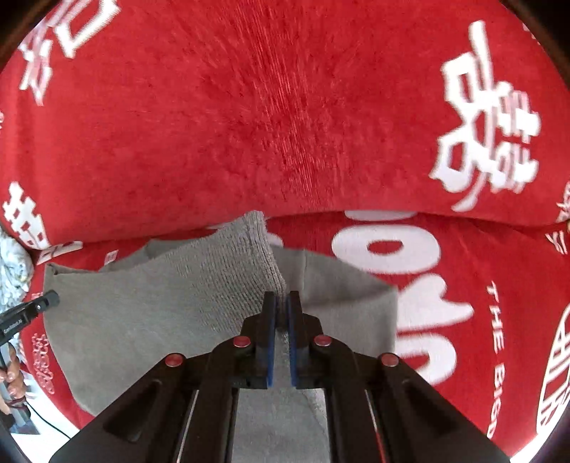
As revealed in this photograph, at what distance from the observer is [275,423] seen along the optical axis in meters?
0.142

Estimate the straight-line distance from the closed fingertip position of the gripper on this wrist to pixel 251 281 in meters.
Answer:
0.023

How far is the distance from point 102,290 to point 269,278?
0.251 meters

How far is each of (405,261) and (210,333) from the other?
0.244m

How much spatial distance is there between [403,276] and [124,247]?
18.00 inches

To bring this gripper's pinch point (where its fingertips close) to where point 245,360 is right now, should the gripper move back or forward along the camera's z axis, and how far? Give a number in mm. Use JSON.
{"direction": "back", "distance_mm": 57}

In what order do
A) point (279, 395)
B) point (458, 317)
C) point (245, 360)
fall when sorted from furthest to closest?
point (458, 317)
point (279, 395)
point (245, 360)

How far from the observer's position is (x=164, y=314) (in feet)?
0.617

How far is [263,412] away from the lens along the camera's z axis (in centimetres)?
14.6

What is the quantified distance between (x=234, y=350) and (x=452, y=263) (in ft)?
1.000

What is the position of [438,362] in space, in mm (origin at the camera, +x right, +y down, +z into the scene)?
(187, 141, 180)

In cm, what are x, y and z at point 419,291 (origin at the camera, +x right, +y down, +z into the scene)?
(17.5, 6.1, 23.1)

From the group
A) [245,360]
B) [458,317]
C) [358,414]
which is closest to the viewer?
[358,414]

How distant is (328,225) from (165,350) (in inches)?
9.88

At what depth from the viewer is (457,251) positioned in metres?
0.239

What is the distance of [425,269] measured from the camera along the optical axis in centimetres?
24.3

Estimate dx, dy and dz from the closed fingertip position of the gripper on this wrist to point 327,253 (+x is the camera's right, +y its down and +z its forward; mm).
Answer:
(60, -23, 148)

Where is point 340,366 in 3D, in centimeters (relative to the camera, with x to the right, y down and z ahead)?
(2.0, 4.0, 6.2)

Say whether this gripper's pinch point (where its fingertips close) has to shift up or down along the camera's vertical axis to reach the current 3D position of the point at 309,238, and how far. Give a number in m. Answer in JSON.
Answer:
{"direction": "up", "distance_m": 0.042}

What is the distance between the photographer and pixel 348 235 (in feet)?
0.931

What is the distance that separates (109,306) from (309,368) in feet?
0.878

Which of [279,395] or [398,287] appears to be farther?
[398,287]

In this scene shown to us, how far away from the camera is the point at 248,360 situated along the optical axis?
7.2cm

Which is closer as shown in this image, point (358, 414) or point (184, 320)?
point (358, 414)

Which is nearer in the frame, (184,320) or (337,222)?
(184,320)

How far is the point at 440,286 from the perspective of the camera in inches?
8.95

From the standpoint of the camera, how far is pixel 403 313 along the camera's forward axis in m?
0.220
